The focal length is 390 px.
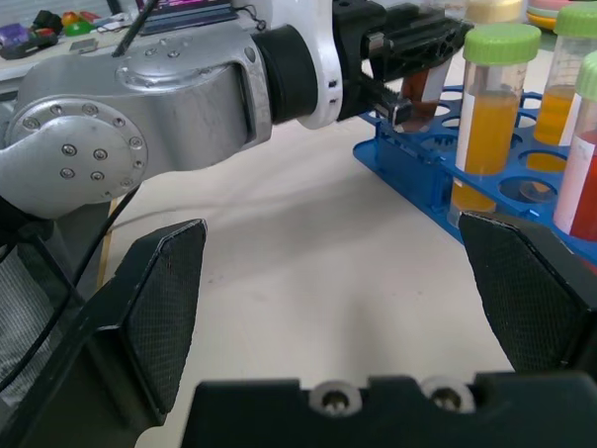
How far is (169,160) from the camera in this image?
0.186 meters

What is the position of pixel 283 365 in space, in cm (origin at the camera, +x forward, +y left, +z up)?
(18.8, 0.7, -6.8)

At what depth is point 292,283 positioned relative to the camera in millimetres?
232

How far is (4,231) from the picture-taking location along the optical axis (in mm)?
183

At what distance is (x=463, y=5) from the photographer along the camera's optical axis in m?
0.260

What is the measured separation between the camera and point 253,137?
0.196m

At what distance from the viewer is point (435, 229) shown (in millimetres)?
257

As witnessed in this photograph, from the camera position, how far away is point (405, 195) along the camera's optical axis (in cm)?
28.6

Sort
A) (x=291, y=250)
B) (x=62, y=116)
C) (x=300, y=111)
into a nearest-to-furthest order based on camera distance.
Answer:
(x=62, y=116), (x=300, y=111), (x=291, y=250)

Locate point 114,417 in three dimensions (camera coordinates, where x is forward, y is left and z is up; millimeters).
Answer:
(63, 30, -32)

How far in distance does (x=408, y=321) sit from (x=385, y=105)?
0.365ft

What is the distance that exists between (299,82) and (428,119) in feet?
0.384

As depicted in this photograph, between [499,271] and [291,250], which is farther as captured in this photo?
[291,250]

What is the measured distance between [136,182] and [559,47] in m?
0.233

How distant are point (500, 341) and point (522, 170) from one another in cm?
16.6

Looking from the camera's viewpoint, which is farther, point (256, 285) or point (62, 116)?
point (256, 285)

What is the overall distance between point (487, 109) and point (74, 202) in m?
0.209

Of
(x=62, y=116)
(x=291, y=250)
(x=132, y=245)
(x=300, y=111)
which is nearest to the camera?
(x=132, y=245)

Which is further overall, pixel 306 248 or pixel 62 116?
pixel 306 248

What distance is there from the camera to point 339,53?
0.625 ft

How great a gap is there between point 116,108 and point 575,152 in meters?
0.189

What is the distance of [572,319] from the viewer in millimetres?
62

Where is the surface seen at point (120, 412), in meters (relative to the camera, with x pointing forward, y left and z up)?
(0.064, 0.030, -0.032)
